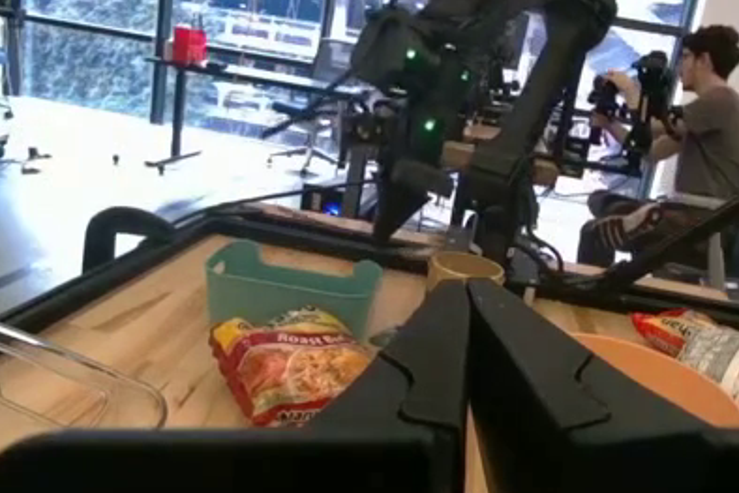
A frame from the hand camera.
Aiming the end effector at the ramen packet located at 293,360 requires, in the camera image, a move down.
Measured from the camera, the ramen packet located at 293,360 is 42.2 cm away.
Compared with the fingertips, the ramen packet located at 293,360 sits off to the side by 9.6 cm left.
